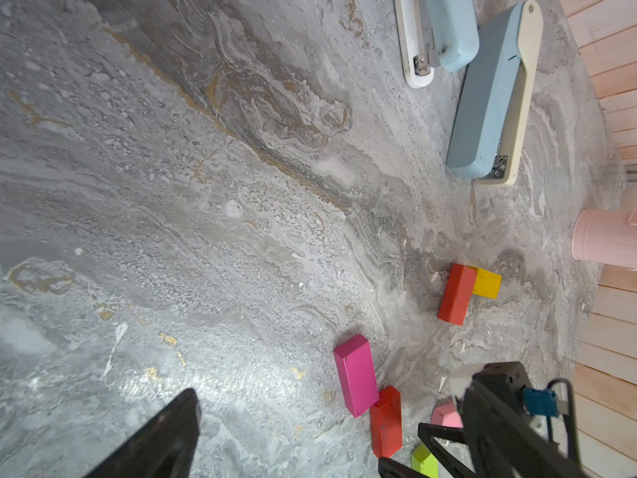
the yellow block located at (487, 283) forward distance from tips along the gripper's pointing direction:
19 centimeters
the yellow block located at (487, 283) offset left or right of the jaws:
right: 18 centimeters
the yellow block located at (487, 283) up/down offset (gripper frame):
down: 9 centimeters
